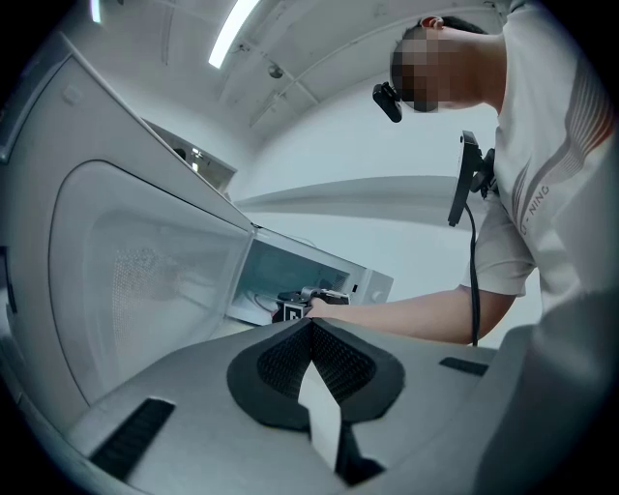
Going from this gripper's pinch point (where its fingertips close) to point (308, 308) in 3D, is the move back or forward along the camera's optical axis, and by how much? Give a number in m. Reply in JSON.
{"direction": "forward", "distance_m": 0.150}

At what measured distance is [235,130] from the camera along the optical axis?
2.251 metres

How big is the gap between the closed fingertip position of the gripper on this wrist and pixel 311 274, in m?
0.502

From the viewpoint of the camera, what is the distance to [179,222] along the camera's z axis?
0.087 meters

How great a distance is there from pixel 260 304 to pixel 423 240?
72.6 centimetres

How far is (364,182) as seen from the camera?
732 mm

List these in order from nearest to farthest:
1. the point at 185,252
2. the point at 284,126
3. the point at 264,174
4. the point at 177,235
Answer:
1. the point at 177,235
2. the point at 185,252
3. the point at 264,174
4. the point at 284,126

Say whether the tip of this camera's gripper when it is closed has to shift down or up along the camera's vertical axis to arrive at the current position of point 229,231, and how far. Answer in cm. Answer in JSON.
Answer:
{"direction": "up", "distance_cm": 7.7}

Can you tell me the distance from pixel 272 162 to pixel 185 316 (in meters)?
2.035

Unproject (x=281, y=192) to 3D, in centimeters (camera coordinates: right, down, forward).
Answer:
(-27.4, -52.5, 132.8)

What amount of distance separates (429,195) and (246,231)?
0.821 metres

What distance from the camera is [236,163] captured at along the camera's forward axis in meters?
2.468

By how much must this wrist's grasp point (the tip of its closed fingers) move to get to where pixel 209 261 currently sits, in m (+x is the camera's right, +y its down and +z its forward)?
(-0.146, -0.034, 0.065)

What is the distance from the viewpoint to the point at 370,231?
30.51 inches

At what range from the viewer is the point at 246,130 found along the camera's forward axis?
2377 millimetres

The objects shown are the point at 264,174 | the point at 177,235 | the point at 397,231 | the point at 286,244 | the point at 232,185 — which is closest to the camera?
the point at 177,235

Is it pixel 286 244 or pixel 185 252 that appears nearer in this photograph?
pixel 185 252

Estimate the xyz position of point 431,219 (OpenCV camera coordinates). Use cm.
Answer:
(57.5, -13.2, 57.0)

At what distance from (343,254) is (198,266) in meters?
0.773

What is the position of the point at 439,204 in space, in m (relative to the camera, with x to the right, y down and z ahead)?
(0.625, -0.210, 0.555)

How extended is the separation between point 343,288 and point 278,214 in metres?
1.280

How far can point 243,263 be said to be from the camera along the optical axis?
330mm

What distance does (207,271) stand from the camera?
6.98 inches

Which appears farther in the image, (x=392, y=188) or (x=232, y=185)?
(x=232, y=185)

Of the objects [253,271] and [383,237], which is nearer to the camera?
[253,271]

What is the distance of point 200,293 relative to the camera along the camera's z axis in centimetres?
17.3

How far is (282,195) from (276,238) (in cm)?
117.1
